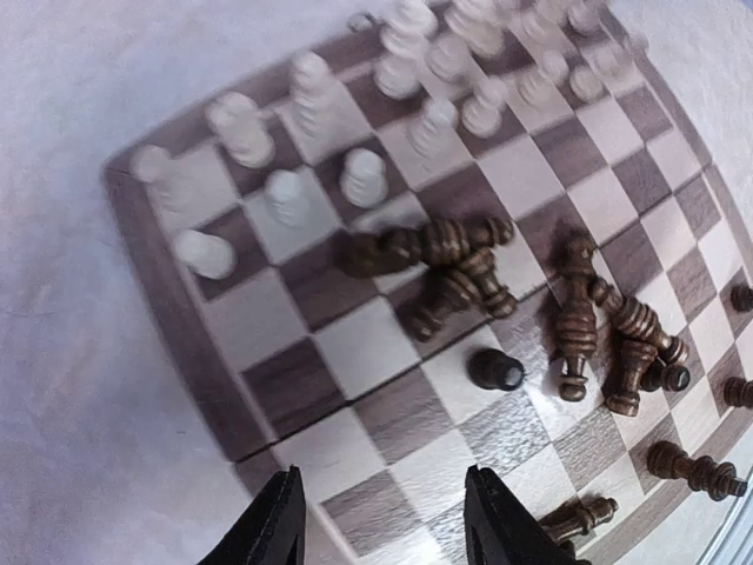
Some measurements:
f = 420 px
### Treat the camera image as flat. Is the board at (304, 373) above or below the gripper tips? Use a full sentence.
In the camera image, the board at (304, 373) is above the gripper tips.

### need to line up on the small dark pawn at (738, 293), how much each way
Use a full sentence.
The lateral and vertical move bringing the gripper in line with the small dark pawn at (738, 293) is 191 millimetres to the right and 10 millimetres up.

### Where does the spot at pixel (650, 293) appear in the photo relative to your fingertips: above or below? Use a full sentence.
In the photo, the spot at pixel (650, 293) is above the fingertips.

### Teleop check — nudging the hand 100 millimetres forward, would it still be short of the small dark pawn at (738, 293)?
no

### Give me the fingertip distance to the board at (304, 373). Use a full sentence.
Distance from the claw tips to the board is estimated at 65 millimetres.

